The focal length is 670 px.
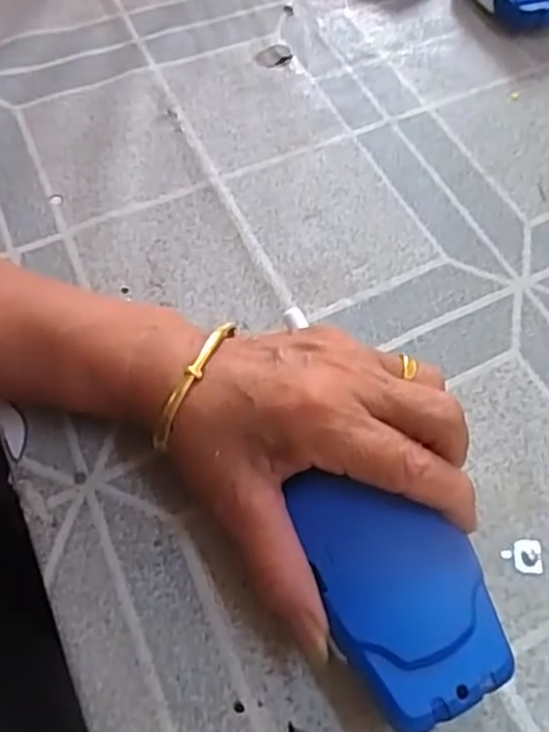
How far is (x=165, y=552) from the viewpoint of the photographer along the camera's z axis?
0.956 feet

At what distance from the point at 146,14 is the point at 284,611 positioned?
0.376m

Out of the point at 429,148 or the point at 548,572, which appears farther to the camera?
the point at 429,148

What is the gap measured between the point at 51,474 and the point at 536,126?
0.326m

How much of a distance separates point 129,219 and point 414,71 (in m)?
0.203

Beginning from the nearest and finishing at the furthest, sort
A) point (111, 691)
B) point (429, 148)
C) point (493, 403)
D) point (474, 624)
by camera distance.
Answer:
1. point (474, 624)
2. point (111, 691)
3. point (493, 403)
4. point (429, 148)

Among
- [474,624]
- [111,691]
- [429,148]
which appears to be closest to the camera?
[474,624]

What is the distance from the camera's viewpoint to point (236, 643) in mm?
278

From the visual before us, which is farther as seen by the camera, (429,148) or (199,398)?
(429,148)

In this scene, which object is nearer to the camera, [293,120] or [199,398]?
[199,398]

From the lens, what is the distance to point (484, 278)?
13.47 inches

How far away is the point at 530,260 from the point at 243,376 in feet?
0.593

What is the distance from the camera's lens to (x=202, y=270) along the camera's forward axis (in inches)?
13.72

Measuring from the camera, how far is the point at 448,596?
0.251 m

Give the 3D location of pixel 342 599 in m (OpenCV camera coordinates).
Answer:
(0.025, 0.081, 0.251)

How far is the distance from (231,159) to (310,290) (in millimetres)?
99

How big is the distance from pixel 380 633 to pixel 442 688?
1.01 inches

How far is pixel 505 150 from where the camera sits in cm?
37.3

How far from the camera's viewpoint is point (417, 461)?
247 millimetres

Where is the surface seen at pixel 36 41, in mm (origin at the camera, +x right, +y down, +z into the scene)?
(-152, -207, 408)

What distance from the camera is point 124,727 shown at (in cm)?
26.7

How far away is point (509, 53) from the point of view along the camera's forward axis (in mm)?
406

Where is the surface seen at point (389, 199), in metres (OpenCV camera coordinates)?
(0.065, -0.094, 0.363)
